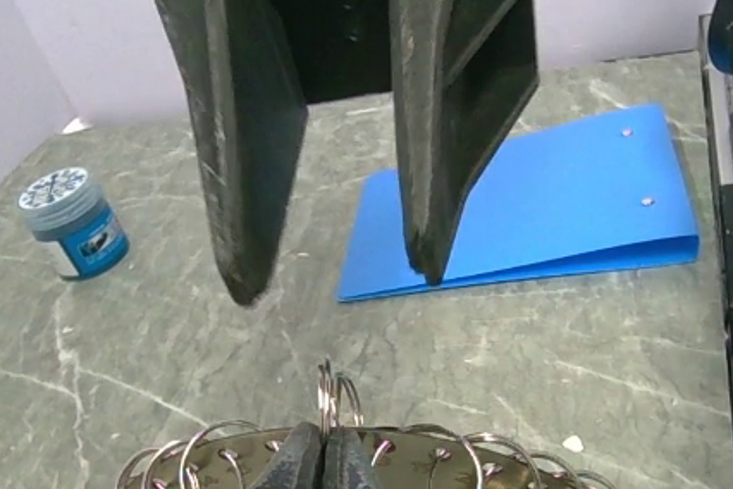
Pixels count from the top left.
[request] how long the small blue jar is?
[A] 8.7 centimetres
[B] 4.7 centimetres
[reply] A
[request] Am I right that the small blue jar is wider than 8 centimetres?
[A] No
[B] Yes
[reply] A
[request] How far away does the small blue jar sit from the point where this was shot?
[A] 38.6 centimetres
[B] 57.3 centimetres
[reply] B
